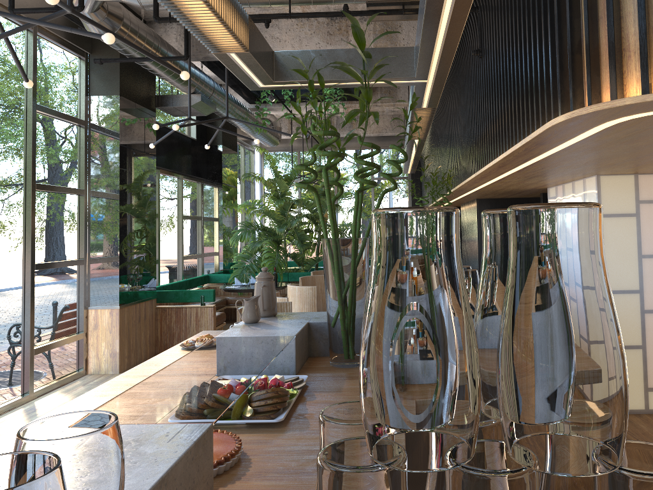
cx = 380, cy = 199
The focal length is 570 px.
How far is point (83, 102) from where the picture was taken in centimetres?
669

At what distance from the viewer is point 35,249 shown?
5.80 meters

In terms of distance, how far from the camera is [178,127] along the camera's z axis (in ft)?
18.2

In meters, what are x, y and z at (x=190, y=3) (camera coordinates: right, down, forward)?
(-0.59, -0.61, 1.75)

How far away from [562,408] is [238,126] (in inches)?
400

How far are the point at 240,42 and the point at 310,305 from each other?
322 cm

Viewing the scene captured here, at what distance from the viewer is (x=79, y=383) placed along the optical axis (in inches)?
243

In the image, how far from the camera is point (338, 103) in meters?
10.1

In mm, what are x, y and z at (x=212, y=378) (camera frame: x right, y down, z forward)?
(-466, 495, 1568)

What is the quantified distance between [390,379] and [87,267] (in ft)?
23.4

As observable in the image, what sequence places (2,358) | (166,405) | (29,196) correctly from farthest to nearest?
1. (29,196)
2. (2,358)
3. (166,405)

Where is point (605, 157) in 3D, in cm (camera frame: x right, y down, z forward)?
(143, -27, 360)

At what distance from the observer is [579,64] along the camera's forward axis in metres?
2.31

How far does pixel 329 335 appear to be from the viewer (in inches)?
90.7

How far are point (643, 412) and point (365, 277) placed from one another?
3660mm

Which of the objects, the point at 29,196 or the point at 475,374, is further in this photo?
the point at 29,196

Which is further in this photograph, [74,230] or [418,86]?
[74,230]

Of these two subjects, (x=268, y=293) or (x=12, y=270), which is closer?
(x=268, y=293)

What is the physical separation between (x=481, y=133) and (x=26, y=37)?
4690mm

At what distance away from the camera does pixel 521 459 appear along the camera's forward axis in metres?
0.45

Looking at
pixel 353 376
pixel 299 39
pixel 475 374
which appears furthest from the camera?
pixel 299 39

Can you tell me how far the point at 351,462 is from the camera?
47cm

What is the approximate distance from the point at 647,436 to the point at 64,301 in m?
5.91
